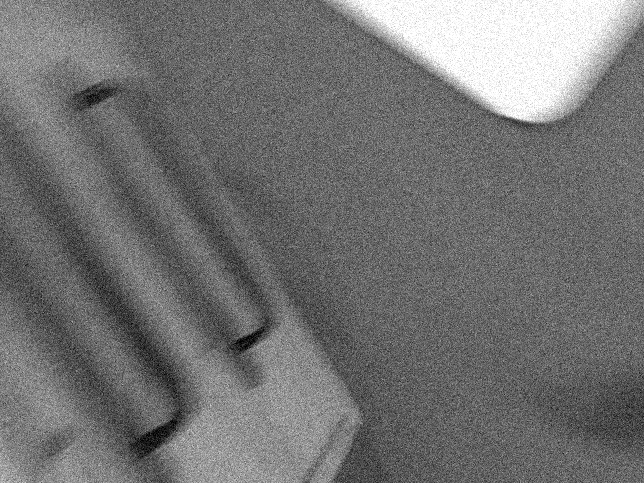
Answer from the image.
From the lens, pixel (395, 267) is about 60.2 cm away.
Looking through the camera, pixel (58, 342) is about 35.5 cm away.
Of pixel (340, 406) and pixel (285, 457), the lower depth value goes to pixel (285, 457).
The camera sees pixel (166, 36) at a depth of 61.1 cm.
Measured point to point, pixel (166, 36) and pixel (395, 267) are 22.4 cm apart.
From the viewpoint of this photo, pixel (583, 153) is 56.2 cm away.
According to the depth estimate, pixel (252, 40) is 59.9 cm from the camera.
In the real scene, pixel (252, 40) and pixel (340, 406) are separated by 26.1 cm, point to point.
